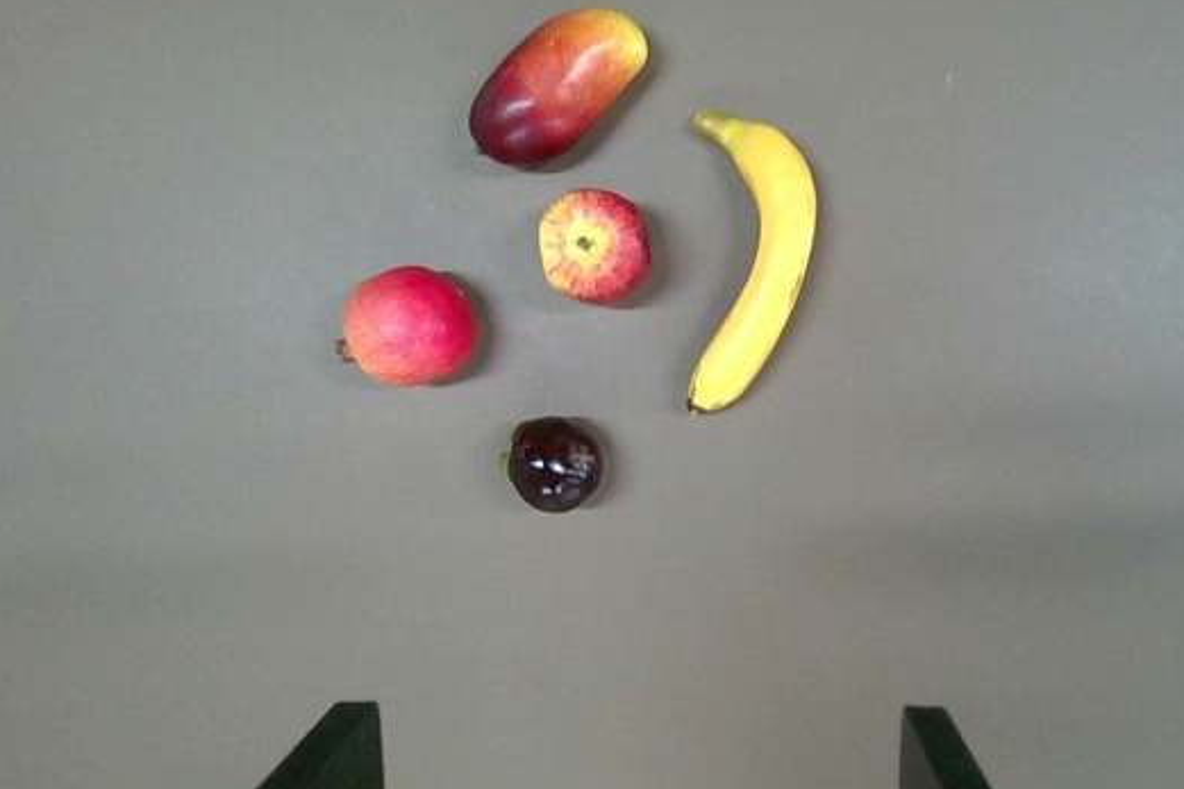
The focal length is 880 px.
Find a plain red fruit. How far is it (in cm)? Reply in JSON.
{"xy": [407, 317], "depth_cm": 52.7}
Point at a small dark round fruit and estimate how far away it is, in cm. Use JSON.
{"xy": [555, 460], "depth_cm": 54.5}
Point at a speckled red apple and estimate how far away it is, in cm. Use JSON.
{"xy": [589, 233], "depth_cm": 51.6}
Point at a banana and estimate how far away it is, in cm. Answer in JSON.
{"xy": [776, 176], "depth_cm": 53.7}
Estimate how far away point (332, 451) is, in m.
0.60
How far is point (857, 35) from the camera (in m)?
0.56
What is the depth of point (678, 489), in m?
0.59
